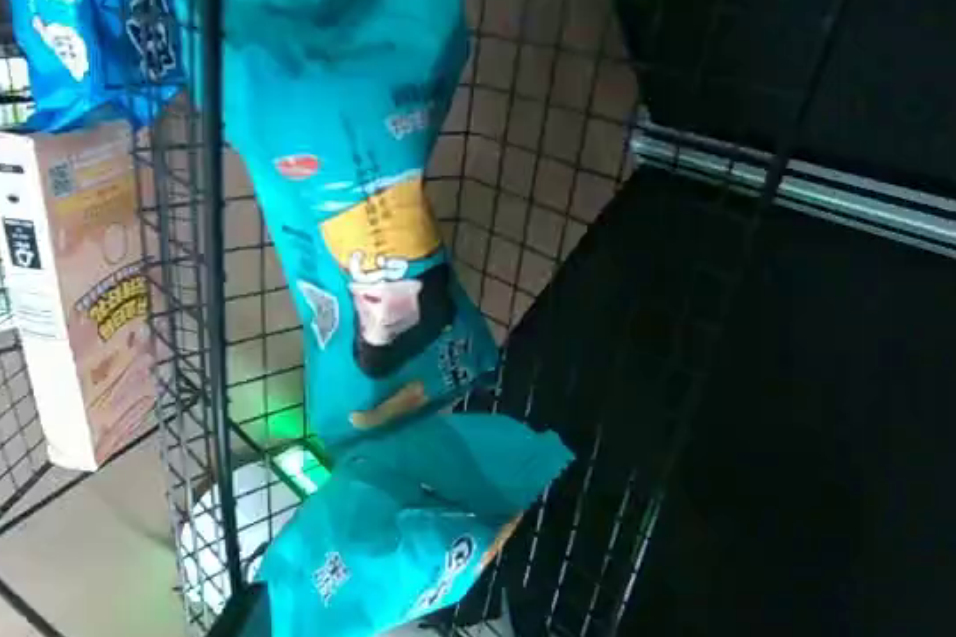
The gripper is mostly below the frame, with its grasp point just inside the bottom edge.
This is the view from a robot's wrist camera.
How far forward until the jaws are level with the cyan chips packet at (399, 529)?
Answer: 0.3 inches
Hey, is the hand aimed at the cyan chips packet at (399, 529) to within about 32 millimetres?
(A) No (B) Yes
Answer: B
